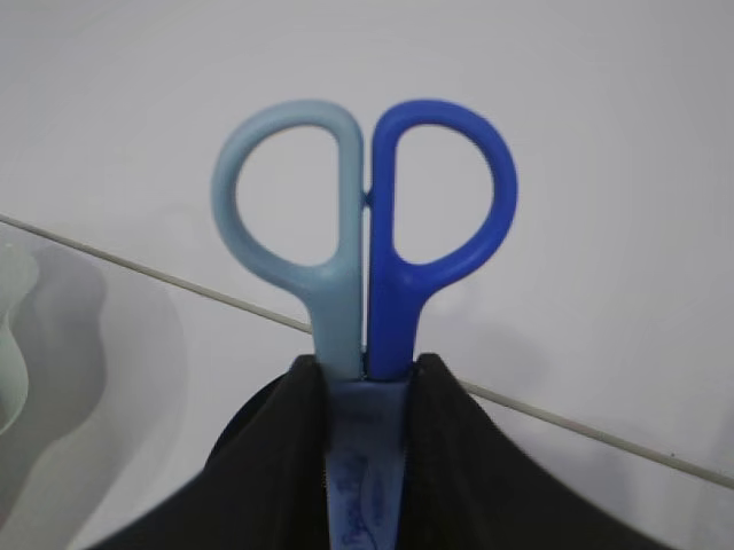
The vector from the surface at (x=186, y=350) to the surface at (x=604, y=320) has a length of 21.8 cm.
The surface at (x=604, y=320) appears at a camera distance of 29.3 cm.
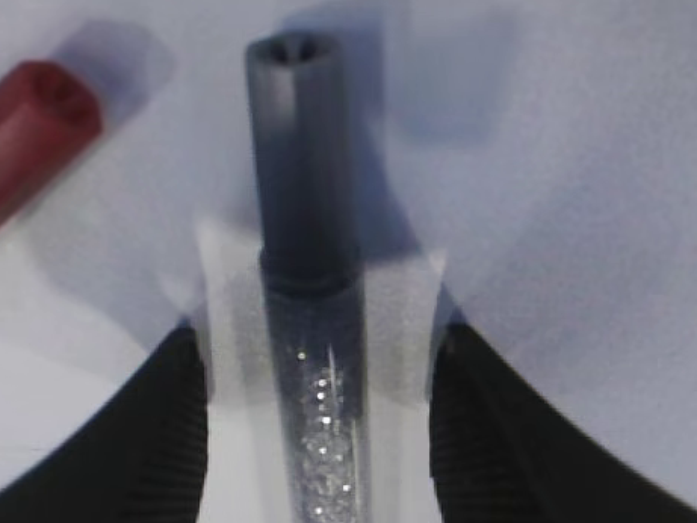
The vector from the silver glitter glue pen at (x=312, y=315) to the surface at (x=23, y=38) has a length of 5.1 cm.
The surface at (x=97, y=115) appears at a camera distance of 8.9 cm.
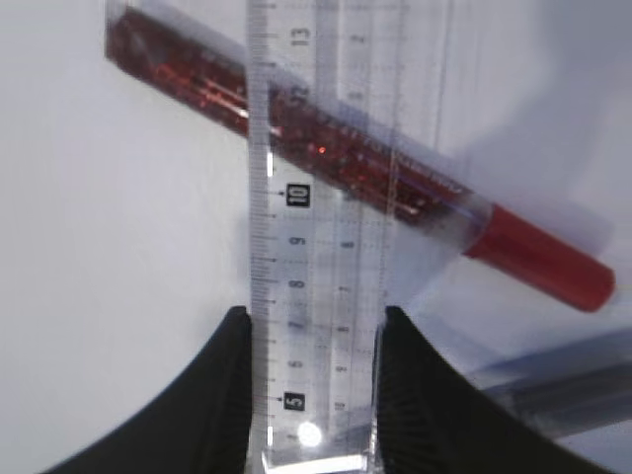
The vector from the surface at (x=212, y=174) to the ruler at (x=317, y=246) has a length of 3.4 cm.
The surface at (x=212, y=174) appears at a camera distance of 12.7 cm.
